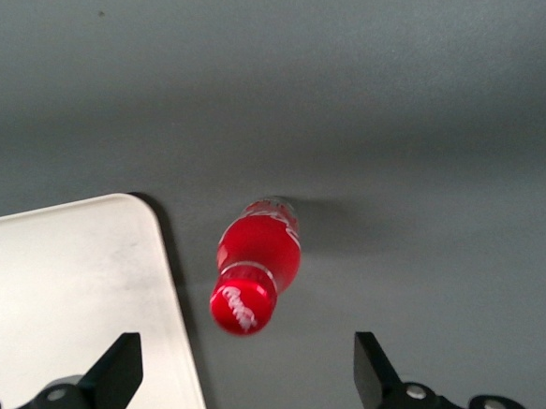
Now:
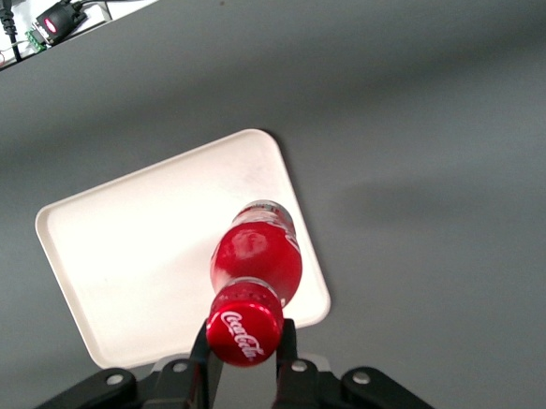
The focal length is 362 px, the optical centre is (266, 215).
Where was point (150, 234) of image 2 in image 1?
out of view
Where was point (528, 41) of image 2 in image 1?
[481, 138]
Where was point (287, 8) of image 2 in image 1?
[188, 41]
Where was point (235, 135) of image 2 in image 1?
[103, 198]
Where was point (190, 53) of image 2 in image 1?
[51, 77]
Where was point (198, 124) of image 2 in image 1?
[54, 174]
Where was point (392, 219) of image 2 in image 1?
[298, 330]
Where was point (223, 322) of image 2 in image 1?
moved
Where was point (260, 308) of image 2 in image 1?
moved
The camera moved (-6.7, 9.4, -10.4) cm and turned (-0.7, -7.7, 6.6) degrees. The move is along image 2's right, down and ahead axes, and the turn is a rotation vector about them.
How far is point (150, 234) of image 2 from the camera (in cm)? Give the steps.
In image 1: out of view, so can't triangulate
Depth by eye ~ 49.6 cm
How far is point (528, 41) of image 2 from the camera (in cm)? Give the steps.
In image 1: (481, 138)
Lens distortion: small
Without the rotation = (481, 138) rotated by (0.7, 7.7, -6.6) degrees = (542, 96)
Disparity in y = 96 - 41 = 55 px
Pixels from centre = 96 - 215 = -119 px
Depth = (focal length * move down - pixels from centre * move ahead) / disparity = (362 * 9.4 - (-119) * (-10.4)) / 55 = (3402.8 - 1237.6) / 55 = 2165.2 / 55 = 39.4 cm
